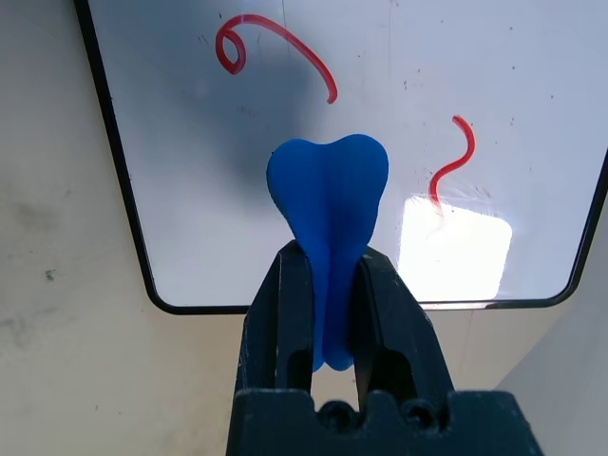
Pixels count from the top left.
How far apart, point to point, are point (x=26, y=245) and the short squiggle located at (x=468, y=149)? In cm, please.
19.3 cm
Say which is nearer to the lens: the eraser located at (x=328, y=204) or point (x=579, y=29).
The eraser located at (x=328, y=204)
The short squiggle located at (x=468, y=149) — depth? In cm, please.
16.6 cm
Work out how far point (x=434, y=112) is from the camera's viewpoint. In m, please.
0.160 m
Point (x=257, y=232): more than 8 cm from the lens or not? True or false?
True
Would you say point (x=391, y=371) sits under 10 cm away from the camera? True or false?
True
